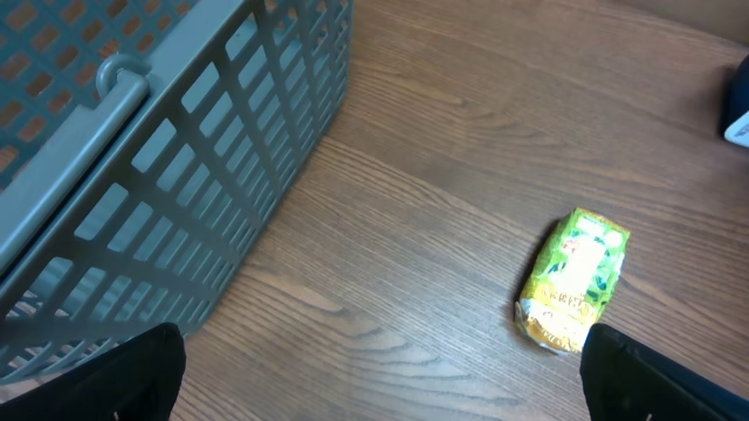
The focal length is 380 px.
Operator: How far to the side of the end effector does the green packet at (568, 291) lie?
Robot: Best guess: 17.5 cm right.
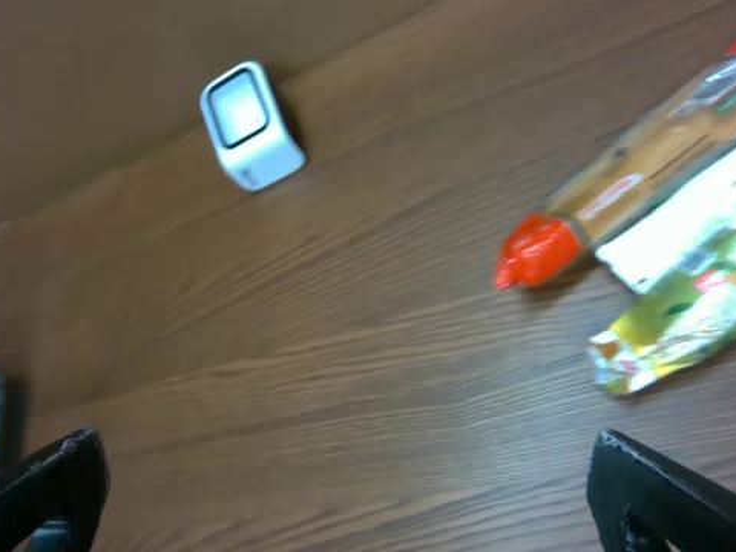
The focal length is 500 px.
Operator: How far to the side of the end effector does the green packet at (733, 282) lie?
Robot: Best guess: 24.9 cm right.
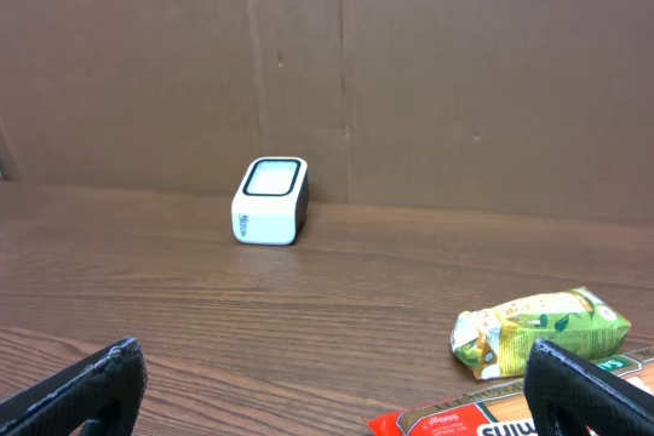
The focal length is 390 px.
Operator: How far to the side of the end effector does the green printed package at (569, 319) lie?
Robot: Best guess: 18.7 cm right.
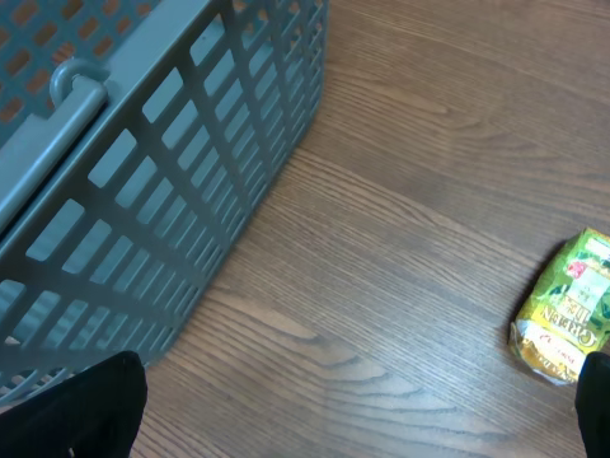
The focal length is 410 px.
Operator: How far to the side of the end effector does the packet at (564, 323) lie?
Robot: Best guess: 17.6 cm right.
